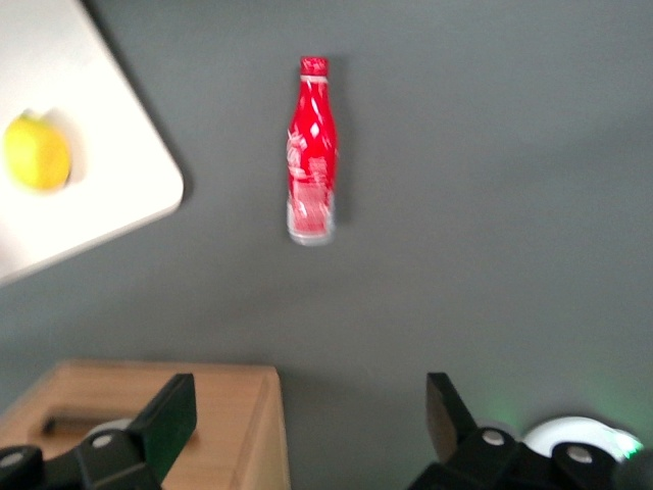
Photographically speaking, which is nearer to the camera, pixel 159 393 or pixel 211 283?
pixel 159 393

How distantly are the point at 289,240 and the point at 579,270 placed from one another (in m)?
0.370

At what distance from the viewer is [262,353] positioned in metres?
0.568

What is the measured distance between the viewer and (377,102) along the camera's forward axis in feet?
1.365

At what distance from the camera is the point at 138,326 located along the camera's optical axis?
552 mm

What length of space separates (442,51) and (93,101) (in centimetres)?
36.9

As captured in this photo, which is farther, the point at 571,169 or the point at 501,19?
the point at 571,169

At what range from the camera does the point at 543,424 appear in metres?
0.614

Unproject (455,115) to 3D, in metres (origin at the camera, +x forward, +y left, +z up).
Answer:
(0.420, -0.133, 0.139)

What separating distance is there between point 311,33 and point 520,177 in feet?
0.910

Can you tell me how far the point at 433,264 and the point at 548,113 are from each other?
8.32 inches

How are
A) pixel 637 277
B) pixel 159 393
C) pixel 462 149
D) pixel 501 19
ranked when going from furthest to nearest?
pixel 637 277 → pixel 462 149 → pixel 501 19 → pixel 159 393

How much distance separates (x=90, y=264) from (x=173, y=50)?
0.295m

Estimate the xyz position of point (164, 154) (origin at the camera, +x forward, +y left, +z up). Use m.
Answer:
(0.441, 0.187, 0.103)

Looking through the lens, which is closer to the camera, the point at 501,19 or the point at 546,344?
the point at 501,19

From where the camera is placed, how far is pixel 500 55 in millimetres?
394

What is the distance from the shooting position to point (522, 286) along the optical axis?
50.9 centimetres

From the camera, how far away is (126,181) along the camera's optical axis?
0.454 m

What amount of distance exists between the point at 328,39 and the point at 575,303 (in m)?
0.453

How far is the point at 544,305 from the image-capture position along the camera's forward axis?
0.520 metres

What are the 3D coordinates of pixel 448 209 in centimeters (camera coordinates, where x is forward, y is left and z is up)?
(46.6, -13.9, 4.2)

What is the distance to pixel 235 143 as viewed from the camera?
438mm

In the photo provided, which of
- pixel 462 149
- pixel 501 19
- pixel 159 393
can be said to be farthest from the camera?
pixel 462 149
